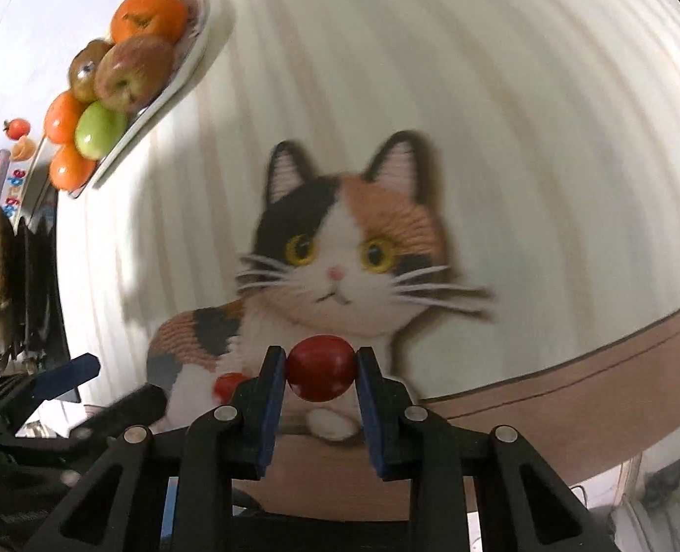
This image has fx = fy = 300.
3D distance between the point at 163,267 and the point at 146,130 ... 13.9 cm
the point at 404,509 depth (from camera) ... 13.4 cm
viewer distance to the point at 557,274 ... 11.1 cm
Euclidean the point at 379,338–the point at 314,248 ... 5.6 cm
